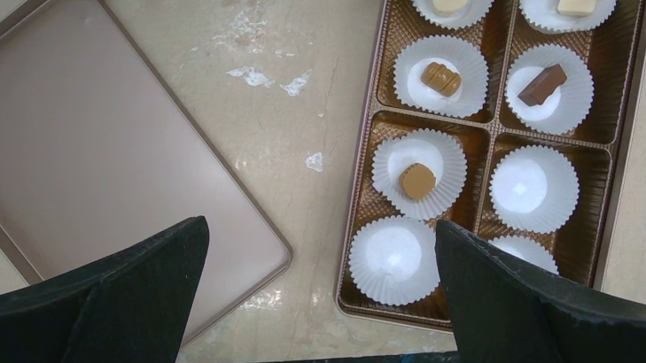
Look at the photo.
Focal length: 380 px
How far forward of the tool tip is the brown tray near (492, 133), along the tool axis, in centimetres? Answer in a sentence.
The along-axis distance from the fingertips to the brown tray near (492, 133) works out to 13.0 cm.
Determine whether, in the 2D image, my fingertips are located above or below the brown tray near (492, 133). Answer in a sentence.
The fingertips appear below the brown tray near (492, 133) in the 2D image.
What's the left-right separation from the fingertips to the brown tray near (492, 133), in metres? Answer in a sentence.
The arm's lateral step to align the jaws with the brown tray near (492, 133) is 0.124 m right.
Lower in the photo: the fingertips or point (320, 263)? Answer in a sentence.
Point (320, 263) is lower in the photo.
